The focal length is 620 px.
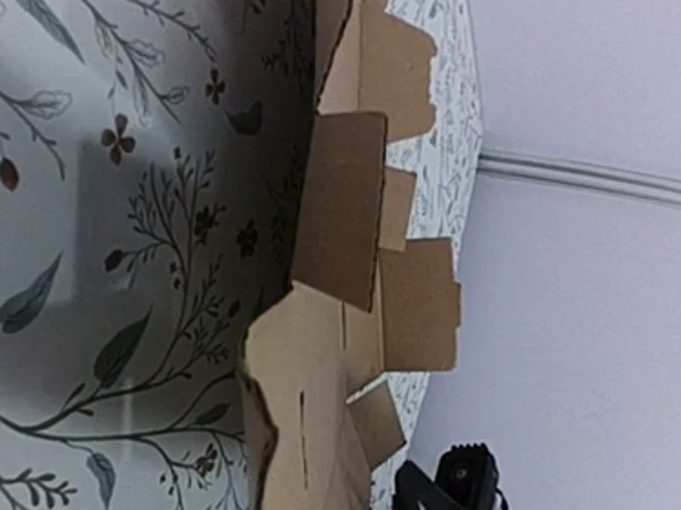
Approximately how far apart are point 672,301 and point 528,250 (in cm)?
22.1

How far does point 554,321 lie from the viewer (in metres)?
0.815

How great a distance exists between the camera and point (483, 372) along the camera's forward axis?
80.7 centimetres

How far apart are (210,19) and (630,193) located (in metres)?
0.807

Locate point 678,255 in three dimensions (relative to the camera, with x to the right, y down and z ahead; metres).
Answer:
(0.489, -0.006, 0.812)

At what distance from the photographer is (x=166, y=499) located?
0.223m

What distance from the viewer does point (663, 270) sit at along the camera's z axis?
80.9 cm

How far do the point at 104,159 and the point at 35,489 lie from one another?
9.8 centimetres

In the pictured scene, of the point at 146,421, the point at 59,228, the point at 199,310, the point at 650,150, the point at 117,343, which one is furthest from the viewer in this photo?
the point at 650,150

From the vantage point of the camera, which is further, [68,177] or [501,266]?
[501,266]

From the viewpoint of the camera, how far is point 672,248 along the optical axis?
818 millimetres

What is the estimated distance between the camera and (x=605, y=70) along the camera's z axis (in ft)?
2.239

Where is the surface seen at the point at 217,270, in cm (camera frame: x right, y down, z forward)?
(-4.7, 0.6, 23.6)

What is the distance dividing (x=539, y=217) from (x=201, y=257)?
0.745 metres

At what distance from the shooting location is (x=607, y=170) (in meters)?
0.858

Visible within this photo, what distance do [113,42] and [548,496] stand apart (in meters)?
0.746

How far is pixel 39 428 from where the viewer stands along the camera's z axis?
0.153 m

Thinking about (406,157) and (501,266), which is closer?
(406,157)

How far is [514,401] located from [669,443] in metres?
0.221

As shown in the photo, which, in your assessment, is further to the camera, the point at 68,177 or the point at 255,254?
the point at 255,254

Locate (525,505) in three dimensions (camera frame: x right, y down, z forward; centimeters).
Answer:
(24.2, 31.1, 72.3)

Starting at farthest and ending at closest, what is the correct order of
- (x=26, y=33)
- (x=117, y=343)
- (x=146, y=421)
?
1. (x=146, y=421)
2. (x=117, y=343)
3. (x=26, y=33)

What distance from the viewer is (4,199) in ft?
0.437
